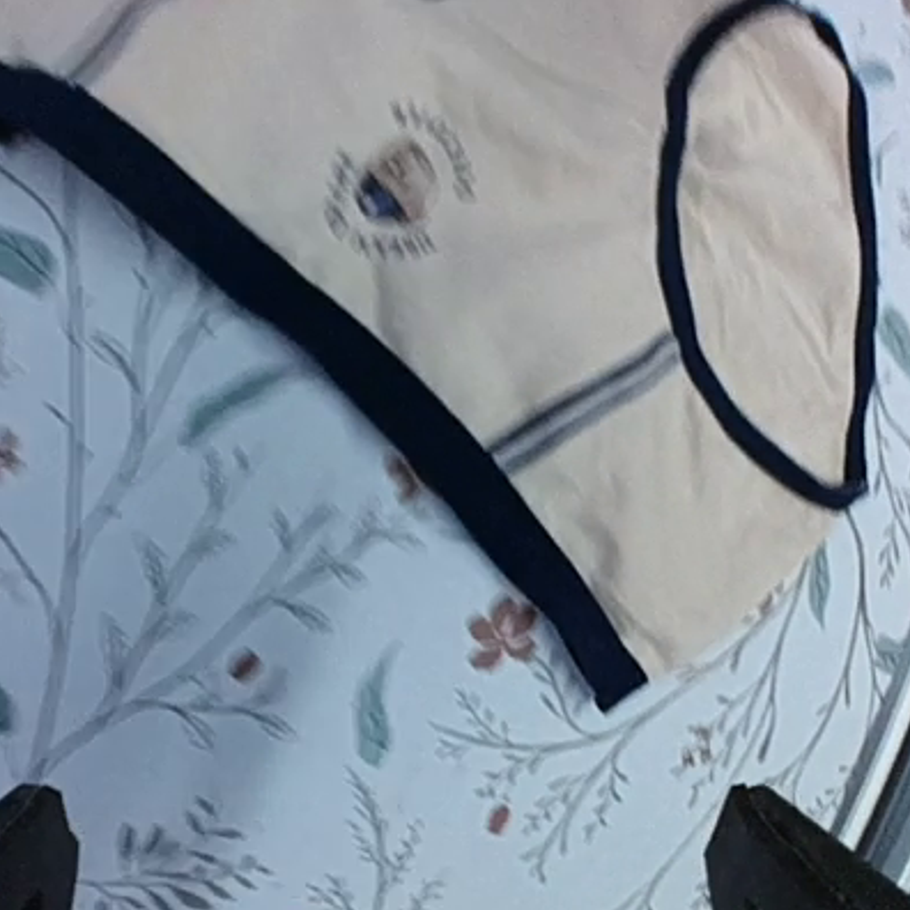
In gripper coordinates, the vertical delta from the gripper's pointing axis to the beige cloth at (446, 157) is 71 mm up.
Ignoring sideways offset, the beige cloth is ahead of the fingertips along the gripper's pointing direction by 147 mm.
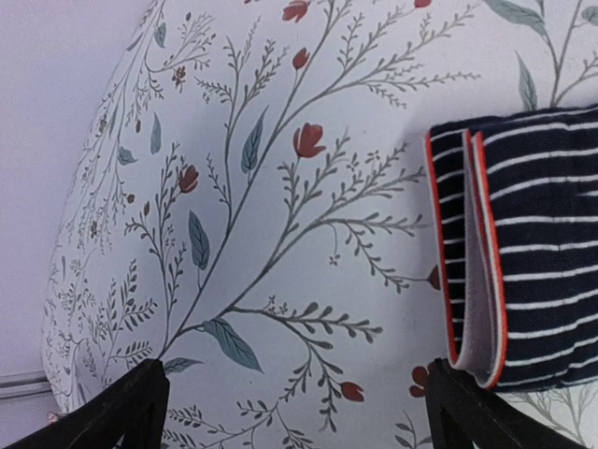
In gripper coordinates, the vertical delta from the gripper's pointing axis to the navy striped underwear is 68 mm up.
